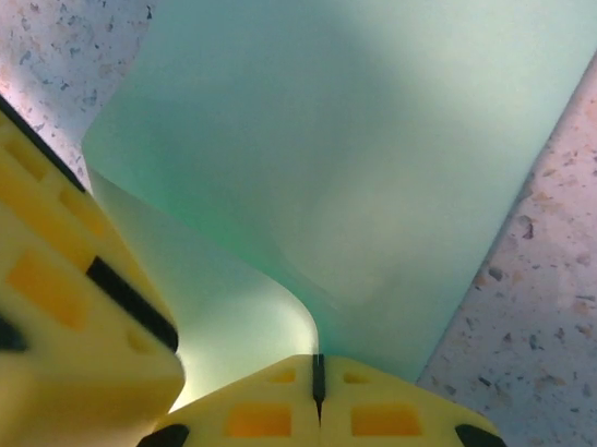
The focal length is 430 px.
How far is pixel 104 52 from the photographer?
114 millimetres

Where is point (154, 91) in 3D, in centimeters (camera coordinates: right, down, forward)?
(-3.6, -3.3, 10.8)

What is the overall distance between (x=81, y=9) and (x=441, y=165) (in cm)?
10.3

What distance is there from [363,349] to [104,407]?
57 mm

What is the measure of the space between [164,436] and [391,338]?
0.159 ft

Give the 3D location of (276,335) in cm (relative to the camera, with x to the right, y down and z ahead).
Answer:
(-0.5, 2.5, 9.7)

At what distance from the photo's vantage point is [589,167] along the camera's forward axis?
0.076 m

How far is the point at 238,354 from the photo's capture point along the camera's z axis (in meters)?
0.100

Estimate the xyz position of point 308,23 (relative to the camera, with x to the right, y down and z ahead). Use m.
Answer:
(0.002, -0.044, 0.094)

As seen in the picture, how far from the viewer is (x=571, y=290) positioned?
0.078m

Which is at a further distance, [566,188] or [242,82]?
[242,82]

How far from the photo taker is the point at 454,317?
85mm

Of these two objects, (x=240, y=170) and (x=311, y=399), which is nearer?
(x=311, y=399)

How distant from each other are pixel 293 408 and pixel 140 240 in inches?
2.44

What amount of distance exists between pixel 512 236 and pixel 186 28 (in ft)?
0.290

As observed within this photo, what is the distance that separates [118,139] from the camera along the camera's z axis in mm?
112

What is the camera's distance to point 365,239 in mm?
91

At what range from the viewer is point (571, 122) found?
7.7 centimetres

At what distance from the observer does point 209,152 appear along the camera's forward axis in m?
0.103

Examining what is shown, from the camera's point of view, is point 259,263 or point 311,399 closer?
point 311,399

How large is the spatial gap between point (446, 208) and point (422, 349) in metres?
0.029
